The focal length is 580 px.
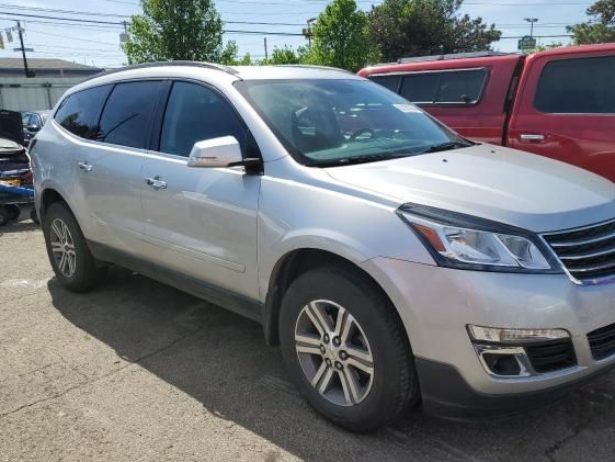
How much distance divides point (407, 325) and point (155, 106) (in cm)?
243

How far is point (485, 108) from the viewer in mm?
6190

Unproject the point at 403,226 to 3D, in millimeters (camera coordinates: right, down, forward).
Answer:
(405, -18, 2429)

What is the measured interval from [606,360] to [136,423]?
2.29 metres

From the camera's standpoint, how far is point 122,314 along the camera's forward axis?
15.1 ft

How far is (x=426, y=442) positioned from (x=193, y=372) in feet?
5.01

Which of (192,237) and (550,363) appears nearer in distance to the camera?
(550,363)

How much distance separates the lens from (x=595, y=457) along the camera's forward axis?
2559 mm

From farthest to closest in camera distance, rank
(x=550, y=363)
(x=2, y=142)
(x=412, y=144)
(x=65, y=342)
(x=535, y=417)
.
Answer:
(x=2, y=142) → (x=65, y=342) → (x=412, y=144) → (x=535, y=417) → (x=550, y=363)

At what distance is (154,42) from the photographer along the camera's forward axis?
24913mm

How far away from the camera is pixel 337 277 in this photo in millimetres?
2667

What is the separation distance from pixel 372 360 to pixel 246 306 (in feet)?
3.18

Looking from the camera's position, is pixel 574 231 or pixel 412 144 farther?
pixel 412 144

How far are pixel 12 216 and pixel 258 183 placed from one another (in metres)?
6.87

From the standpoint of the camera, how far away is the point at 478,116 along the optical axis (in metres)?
6.21

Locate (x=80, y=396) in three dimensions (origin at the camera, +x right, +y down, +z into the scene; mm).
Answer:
(-1296, 946, 3334)

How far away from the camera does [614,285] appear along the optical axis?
8.09 ft

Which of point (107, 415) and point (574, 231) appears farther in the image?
point (107, 415)

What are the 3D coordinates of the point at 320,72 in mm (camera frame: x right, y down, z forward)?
(92, -1090, 4014)

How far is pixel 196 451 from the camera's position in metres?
2.77

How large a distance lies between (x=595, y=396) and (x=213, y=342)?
2.38 meters

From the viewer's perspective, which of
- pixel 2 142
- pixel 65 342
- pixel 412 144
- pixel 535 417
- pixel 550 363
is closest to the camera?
pixel 550 363

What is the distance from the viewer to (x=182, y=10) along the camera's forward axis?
24683 millimetres
